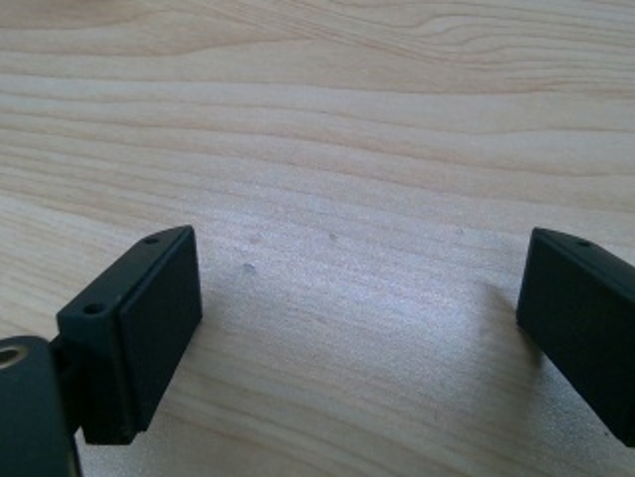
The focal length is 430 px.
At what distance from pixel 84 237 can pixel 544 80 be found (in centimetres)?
14.4

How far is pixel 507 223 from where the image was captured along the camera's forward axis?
112 millimetres

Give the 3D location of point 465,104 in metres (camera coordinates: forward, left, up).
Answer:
(0.131, -0.045, 0.041)

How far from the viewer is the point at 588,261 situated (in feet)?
0.24

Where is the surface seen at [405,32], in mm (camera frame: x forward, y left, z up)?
(147, -30, 71)

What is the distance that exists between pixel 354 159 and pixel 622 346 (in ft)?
0.26

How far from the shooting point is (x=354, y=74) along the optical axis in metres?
0.14

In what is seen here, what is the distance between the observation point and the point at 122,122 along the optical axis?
0.425 ft

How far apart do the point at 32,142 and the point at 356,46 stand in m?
0.10

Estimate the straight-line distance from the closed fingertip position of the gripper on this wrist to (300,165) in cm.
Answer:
3.4

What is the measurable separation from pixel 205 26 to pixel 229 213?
0.253 feet

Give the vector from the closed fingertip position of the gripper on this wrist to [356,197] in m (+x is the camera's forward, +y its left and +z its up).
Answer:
(0.004, 0.000, 0.020)

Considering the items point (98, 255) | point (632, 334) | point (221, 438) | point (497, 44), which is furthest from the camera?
point (497, 44)

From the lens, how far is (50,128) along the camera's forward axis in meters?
0.13

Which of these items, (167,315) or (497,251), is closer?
(167,315)

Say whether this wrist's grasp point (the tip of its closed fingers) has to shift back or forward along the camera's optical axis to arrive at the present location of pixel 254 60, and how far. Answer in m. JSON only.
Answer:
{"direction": "forward", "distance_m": 0.029}

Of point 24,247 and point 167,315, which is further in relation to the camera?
point 24,247

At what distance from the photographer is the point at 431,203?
4.53 inches

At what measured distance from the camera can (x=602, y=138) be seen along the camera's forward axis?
12.5 cm

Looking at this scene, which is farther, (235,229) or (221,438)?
(235,229)

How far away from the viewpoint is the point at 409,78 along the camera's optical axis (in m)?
0.14

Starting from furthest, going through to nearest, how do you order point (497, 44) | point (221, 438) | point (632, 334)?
point (497, 44) > point (221, 438) > point (632, 334)

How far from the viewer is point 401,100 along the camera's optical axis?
13.3 cm

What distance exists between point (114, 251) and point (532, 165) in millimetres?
116

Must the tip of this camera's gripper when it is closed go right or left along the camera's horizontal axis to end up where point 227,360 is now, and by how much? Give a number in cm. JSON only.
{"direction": "left", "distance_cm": 3.1}

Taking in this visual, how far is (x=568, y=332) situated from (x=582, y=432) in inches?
1.14

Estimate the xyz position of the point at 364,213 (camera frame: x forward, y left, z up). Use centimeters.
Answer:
(11.4, -1.2, 0.7)
